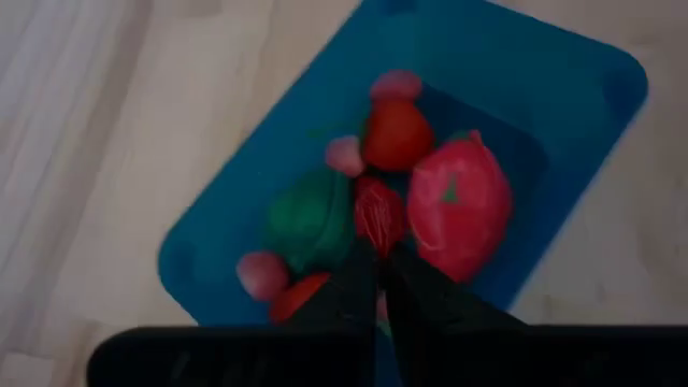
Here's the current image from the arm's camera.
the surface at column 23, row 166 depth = 27.8 cm
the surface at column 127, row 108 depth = 27.5 cm
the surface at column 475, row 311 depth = 6.2 cm
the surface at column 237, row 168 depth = 16.5 cm
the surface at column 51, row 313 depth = 22.8 cm
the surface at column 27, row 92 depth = 31.0 cm
